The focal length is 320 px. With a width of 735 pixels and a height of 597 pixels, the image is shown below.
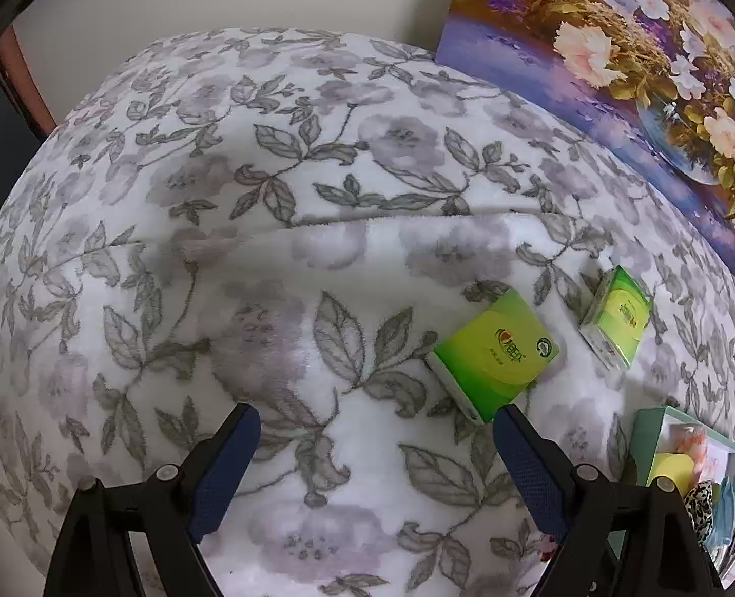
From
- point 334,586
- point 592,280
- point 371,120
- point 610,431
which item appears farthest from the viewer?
point 371,120

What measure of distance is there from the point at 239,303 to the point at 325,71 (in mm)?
254

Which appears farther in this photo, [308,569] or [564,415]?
[564,415]

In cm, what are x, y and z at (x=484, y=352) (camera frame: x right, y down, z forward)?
(6.0, 2.7, 15.1)

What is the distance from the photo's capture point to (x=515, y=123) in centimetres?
25.4

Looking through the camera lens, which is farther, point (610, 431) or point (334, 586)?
point (610, 431)

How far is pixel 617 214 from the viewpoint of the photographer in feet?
0.755

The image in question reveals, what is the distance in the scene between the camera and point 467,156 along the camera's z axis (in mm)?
229

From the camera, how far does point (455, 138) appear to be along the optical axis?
0.771ft

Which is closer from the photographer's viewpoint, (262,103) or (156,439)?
(156,439)

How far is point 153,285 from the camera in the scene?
0.566 ft

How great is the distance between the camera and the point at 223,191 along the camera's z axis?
0.659 feet

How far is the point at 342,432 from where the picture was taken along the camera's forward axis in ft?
0.510

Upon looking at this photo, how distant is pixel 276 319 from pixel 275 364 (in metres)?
0.026

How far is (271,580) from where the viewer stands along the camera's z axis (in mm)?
120

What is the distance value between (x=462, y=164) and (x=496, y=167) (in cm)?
3.1

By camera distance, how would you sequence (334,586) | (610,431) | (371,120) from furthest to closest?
(371,120) → (610,431) → (334,586)

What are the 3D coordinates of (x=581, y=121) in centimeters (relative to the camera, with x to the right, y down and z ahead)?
(24.6, -21.3, 26.2)

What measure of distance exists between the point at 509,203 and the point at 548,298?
7.8cm

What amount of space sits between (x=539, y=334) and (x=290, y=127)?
0.236m

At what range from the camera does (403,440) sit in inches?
6.15

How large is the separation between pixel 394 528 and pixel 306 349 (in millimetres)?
112

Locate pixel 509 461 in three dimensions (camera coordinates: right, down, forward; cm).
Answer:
(4.9, 5.6, 9.0)
